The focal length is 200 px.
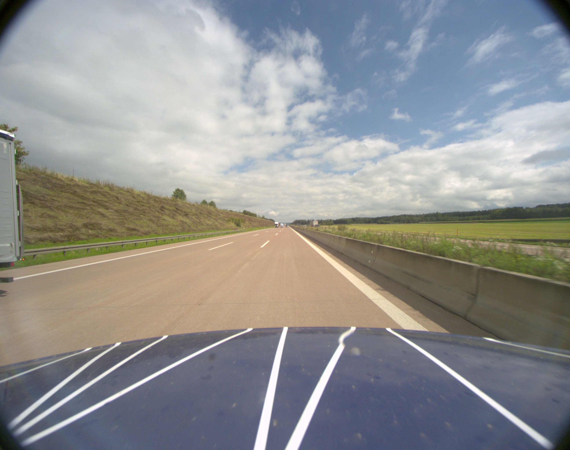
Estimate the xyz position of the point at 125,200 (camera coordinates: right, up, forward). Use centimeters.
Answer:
(-2435, 398, 3032)

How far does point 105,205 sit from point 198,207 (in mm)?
36046

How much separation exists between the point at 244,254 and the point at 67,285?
697 centimetres

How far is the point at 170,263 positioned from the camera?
9572 millimetres

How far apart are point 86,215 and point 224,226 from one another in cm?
3679

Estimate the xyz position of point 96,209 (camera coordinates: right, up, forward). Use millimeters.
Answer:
(-21574, 1993, 22764)

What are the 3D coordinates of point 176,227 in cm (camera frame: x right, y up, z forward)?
(-1801, -3, 3278)

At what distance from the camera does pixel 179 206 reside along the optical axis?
4735 centimetres

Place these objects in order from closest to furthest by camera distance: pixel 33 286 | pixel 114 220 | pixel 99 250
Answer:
pixel 33 286 < pixel 99 250 < pixel 114 220

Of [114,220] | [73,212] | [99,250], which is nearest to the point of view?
[99,250]

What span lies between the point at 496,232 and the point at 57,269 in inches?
3385

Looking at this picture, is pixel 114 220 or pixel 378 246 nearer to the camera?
pixel 378 246

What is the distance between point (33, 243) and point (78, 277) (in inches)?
116

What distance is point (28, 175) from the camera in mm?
5101

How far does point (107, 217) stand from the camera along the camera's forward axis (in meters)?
22.7

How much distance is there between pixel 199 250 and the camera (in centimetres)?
1444

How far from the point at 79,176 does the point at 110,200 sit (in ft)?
17.0

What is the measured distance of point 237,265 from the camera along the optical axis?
8534 millimetres

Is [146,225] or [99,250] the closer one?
[99,250]

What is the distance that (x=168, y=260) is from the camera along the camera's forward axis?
10385mm

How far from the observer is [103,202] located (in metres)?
25.4

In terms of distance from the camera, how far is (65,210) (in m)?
19.2
